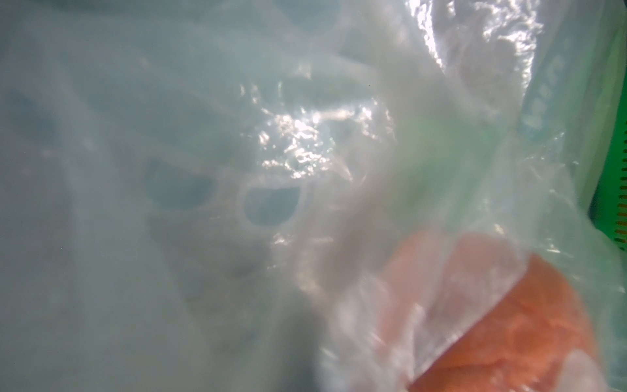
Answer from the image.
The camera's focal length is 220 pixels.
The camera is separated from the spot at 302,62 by 6.6 cm.
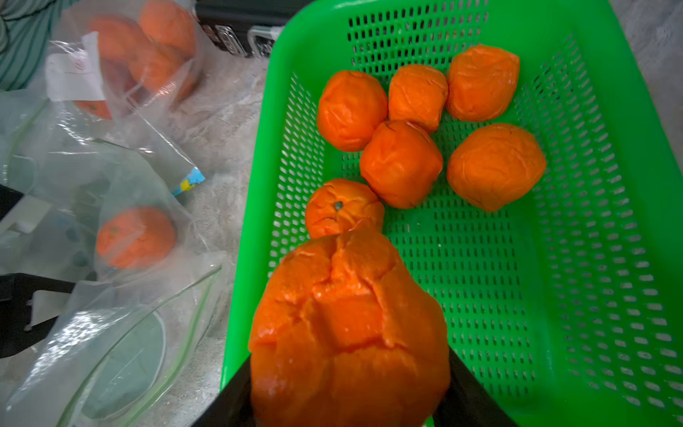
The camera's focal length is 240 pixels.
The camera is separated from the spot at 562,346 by 18.4 cm.
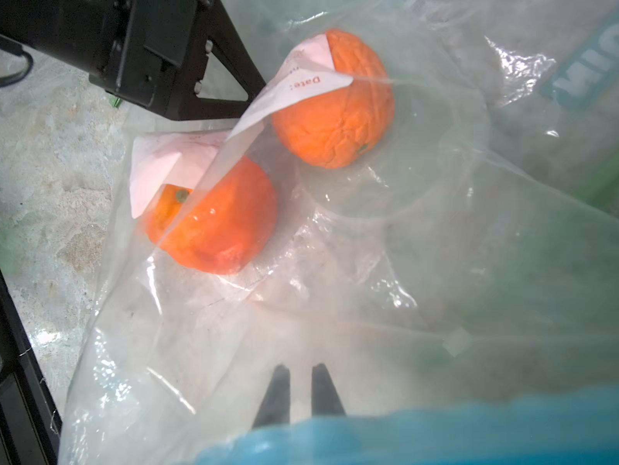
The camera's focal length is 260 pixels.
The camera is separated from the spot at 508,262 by 15.3 cm.
